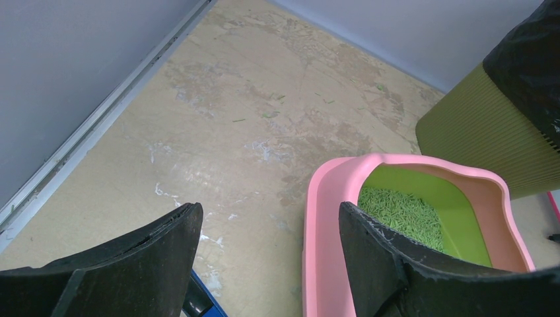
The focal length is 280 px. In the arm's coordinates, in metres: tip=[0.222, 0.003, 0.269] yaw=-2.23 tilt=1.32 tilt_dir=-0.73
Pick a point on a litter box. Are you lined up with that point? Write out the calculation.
Litter box: at (465, 191)
Going straight down, the gripper lands at: (223, 267)
Gap right in the picture ~ 0.323 m
Gap up in the picture ~ 0.101 m
Picture right, in the arm's axes = (cos(yaw), sin(yaw)) = (cos(-2.23), sin(-2.23)) = (-0.612, -0.790)
Picture up, in the arm's axes = (-sin(yaw), cos(yaw)) = (0.790, -0.612)
Move = gap right * picture right + gap up * picture up = 0.323 * (-0.612, -0.790) + 0.101 * (0.790, -0.612) = (-0.118, -0.317) m
Goal = tip + move = (0.222, 0.003) + (-0.118, -0.317) = (0.104, -0.314) m
Distance to move = sqrt((-0.118)**2 + (-0.317)**2) = 0.338 m
Lined up (within 0.02 m)? 0.338 >= 0.02, so no
